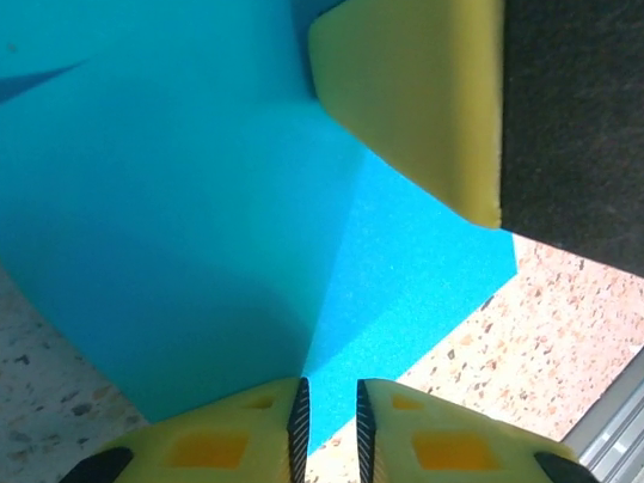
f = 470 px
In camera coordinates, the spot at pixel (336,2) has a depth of 3 in.
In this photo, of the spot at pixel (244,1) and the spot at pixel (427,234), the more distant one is the spot at pixel (427,234).
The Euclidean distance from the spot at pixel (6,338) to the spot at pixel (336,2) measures 3 in.
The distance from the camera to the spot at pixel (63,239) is 3 in.
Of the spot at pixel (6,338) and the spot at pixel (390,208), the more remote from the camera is the spot at pixel (390,208).
